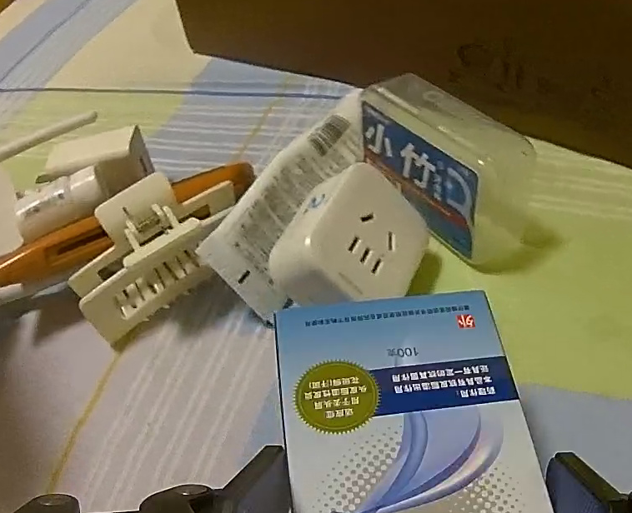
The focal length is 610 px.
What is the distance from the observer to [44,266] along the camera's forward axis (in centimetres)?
26.7

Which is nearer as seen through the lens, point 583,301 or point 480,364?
point 480,364

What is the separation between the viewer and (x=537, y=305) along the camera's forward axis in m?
0.239

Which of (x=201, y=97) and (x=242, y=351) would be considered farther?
(x=201, y=97)

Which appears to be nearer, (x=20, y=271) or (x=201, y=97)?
(x=20, y=271)

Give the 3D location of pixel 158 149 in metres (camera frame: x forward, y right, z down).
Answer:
(0.356, -0.094, -0.063)

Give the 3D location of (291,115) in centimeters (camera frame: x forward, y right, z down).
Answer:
(35.1, -1.5, -8.1)

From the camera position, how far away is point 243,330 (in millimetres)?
255

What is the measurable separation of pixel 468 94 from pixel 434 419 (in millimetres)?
220

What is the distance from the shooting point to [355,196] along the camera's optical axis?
0.238 m

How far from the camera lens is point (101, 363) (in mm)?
258

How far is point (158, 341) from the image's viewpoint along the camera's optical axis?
0.260 m

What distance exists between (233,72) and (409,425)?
0.311 metres

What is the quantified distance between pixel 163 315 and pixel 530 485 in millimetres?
186

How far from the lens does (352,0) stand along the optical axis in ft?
1.026

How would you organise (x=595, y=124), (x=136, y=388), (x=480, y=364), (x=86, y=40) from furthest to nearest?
(x=86, y=40) > (x=595, y=124) > (x=136, y=388) > (x=480, y=364)

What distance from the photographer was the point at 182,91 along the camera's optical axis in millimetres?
394

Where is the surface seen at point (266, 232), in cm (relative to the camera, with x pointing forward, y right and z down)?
(25.0, -2.0, -1.0)

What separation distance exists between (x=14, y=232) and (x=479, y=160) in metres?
0.218

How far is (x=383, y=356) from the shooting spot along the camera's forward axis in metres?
0.156

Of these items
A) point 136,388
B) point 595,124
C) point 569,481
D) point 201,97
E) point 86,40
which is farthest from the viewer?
point 86,40

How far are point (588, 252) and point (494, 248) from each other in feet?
0.138

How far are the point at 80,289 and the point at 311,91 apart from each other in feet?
0.609
